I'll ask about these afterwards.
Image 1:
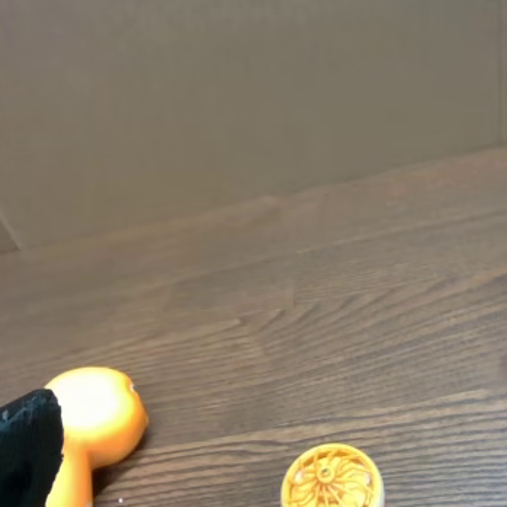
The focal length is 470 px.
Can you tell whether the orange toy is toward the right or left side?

left

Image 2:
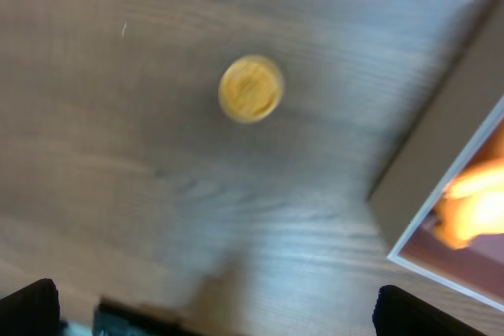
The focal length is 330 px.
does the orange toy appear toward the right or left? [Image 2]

right

